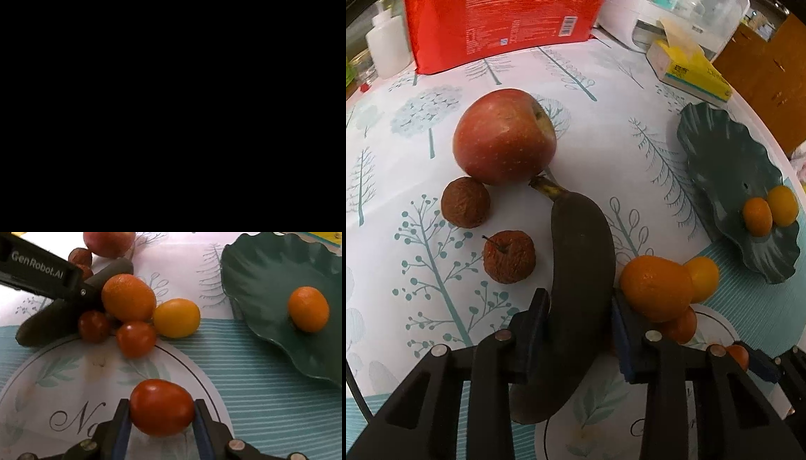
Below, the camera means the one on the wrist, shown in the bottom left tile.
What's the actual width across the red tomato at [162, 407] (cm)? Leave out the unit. 3.5
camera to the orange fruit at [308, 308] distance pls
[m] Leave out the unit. 0.135
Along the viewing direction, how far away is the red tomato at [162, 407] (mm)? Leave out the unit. 105
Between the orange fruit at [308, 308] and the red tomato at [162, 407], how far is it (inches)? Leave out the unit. 5.3
